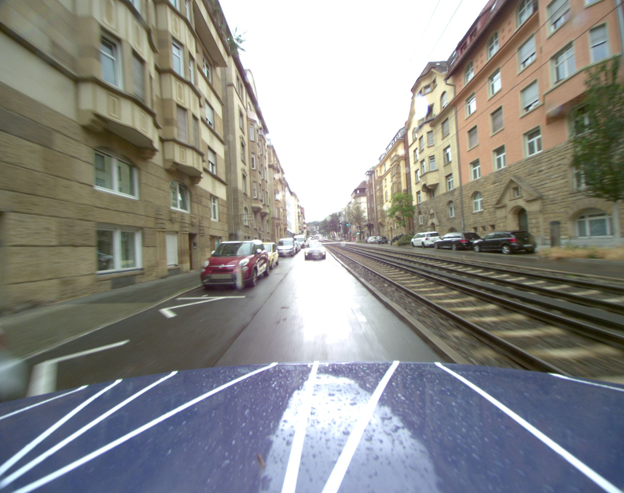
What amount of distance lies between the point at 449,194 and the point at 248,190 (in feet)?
76.3

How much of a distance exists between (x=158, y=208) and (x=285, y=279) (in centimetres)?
634

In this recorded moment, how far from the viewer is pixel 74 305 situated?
21.7 ft

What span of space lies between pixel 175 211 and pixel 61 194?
554 cm

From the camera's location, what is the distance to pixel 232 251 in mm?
8748

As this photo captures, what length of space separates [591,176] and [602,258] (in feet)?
11.4

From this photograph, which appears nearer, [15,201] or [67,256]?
[15,201]

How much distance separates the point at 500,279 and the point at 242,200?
20302 mm

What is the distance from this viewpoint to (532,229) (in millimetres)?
17046

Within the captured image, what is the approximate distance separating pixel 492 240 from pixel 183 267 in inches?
742

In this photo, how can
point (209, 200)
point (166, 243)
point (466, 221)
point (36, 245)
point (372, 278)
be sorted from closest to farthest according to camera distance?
point (36, 245), point (372, 278), point (166, 243), point (209, 200), point (466, 221)

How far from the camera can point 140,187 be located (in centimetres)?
947

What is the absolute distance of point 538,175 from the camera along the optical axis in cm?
1651

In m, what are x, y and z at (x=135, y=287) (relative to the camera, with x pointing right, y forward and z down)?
(-6.55, 8.96, 1.53)

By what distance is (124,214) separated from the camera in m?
8.59

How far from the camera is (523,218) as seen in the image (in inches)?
741

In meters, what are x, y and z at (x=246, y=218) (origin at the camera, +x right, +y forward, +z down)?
(-6.64, 24.30, -2.88)

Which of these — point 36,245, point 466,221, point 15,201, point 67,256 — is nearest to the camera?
point 15,201

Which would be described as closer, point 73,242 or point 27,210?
point 27,210

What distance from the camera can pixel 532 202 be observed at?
1692 cm

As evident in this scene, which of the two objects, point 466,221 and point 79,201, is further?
point 466,221

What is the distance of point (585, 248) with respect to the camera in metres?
11.4

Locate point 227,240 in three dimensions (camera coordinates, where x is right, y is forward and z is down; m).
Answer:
(-6.41, 18.18, -0.43)
